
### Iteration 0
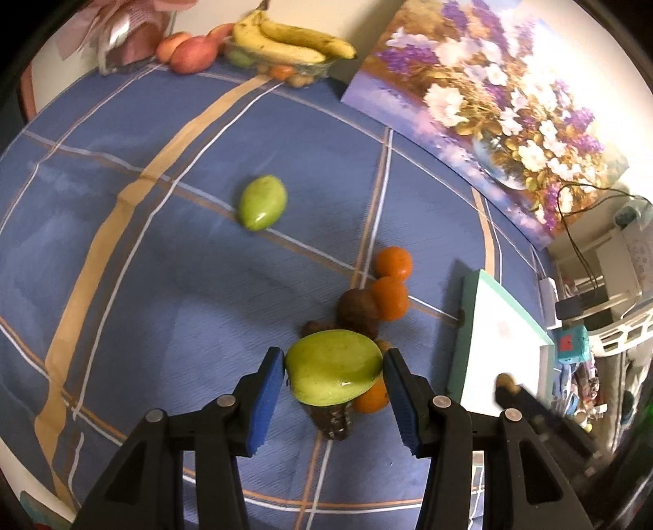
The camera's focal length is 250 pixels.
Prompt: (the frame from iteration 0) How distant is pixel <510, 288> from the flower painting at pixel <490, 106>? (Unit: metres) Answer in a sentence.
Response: A string stretched from the flower painting at pixel <490, 106> to pixel <510, 288> would measure 0.311 m.


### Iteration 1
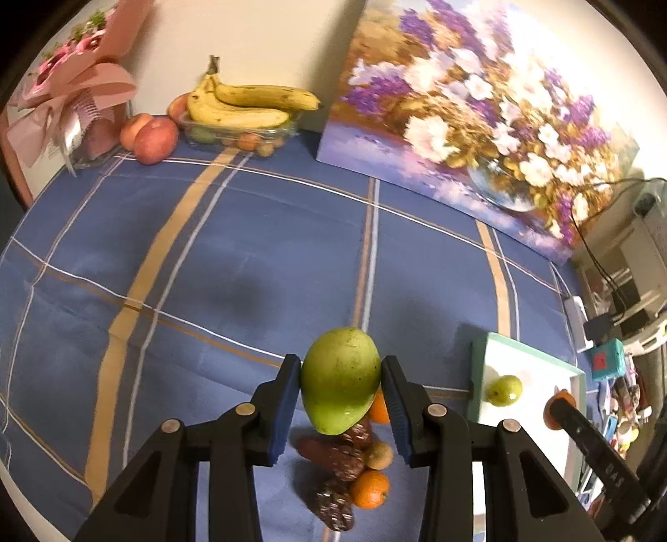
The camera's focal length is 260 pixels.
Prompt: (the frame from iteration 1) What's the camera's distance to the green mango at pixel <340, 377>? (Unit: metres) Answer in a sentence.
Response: The camera's distance to the green mango at pixel <340, 377> comes out to 0.097 m.

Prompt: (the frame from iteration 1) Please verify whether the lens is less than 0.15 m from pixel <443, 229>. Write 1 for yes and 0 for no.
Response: 0

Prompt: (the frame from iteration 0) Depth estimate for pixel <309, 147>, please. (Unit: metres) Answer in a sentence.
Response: From where the picture was taken, pixel <309, 147> is about 0.260 m away.

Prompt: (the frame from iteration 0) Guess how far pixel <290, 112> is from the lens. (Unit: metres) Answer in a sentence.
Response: The picture puts pixel <290, 112> at a depth of 0.271 m.

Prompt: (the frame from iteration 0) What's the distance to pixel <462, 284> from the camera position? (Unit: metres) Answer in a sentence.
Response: Pixel <462, 284> has a depth from the camera of 0.289 m.

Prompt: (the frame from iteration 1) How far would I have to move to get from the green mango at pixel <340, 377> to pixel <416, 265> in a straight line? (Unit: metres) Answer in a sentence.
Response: Going straight from the green mango at pixel <340, 377> to pixel <416, 265> covers 0.232 m.

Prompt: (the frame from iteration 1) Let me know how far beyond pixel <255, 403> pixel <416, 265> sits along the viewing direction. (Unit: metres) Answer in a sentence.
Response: The depth of pixel <416, 265> minus the depth of pixel <255, 403> comes out to 0.220 m.

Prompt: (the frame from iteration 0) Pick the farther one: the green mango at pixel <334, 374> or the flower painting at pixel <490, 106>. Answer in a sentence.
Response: Of the green mango at pixel <334, 374> and the flower painting at pixel <490, 106>, the camera is farther from the flower painting.

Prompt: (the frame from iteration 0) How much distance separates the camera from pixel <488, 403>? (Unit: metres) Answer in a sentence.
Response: From where the picture was taken, pixel <488, 403> is about 0.247 m away.

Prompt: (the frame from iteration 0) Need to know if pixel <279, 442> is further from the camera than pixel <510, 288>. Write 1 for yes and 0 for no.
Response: 0

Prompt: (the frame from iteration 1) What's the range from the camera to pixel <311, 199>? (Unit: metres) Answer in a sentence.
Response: The picture puts pixel <311, 199> at a depth of 0.306 m.

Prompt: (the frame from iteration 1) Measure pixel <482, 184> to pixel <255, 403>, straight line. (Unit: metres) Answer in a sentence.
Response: The vector from pixel <482, 184> to pixel <255, 403> has a length of 0.429 m.

